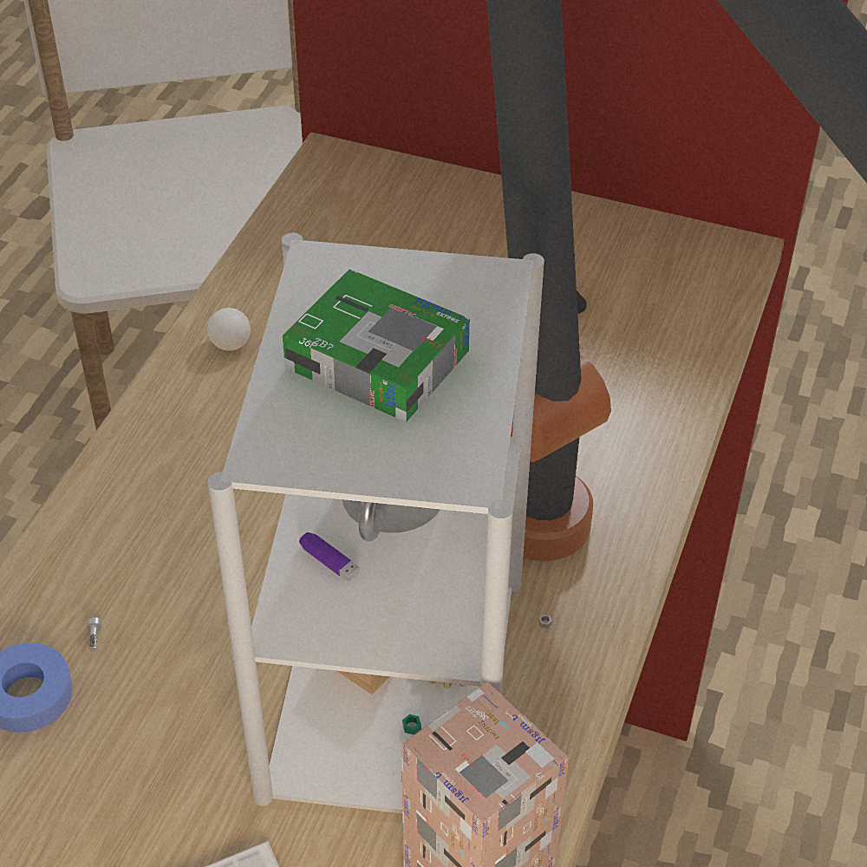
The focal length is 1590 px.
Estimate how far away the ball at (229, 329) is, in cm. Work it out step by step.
Actual size ≈ 3.9 cm
Edges: (229, 308), (229, 350)
Size in the image = 350 - 308 = 42 px
Depth = focal length * actual size / size in the image = 1590 * 3.9 / 42 = 147.6 cm
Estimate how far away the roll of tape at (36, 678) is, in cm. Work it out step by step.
Actual size ≈ 7.0 cm
Edges: (36, 643), (36, 729)
Size in the image = 729 - 643 = 86 px
Depth = focal length * actual size / size in the image = 1590 * 7.0 / 86 = 129.4 cm
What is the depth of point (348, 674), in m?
1.231
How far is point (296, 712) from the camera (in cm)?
121.4
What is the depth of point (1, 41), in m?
3.524
